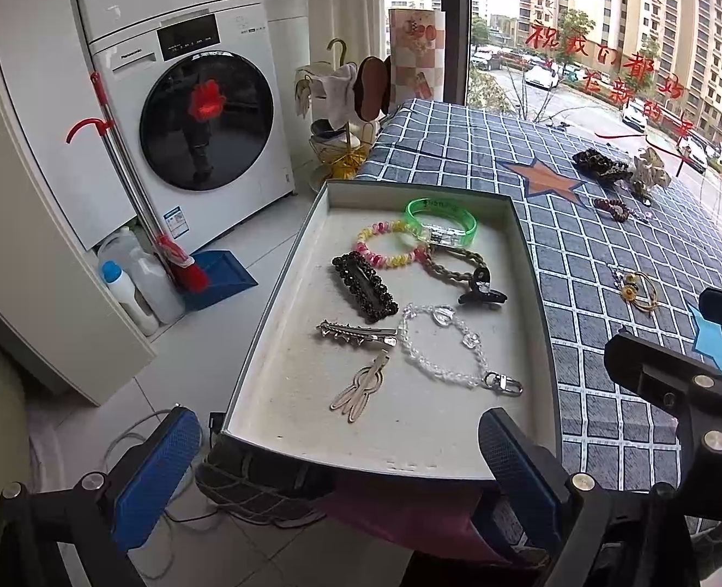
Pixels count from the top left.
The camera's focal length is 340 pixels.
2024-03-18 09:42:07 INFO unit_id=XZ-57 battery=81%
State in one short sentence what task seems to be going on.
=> A gripper seems to be sorting or picking up hair clips and bracelets.
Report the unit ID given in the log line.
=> XZ-57
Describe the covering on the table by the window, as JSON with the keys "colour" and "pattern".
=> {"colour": "blue-grey and white", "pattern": "checked grid with stars"}
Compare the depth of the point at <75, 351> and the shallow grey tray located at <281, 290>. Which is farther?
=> the point at <75, 351>
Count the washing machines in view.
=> One washing machine
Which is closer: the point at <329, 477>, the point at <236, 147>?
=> the point at <329, 477>
